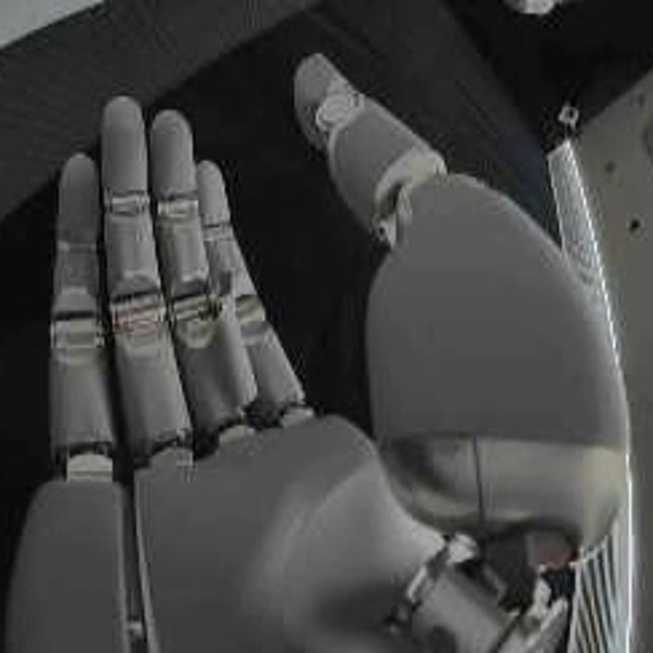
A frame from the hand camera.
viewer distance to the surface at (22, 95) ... 143 mm.
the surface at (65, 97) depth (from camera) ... 182 mm.
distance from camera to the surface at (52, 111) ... 178 mm.
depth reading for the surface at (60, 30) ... 137 mm.
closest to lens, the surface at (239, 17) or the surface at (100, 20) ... The surface at (100, 20).
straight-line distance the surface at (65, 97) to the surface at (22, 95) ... 42 mm.
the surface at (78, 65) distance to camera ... 172 mm.
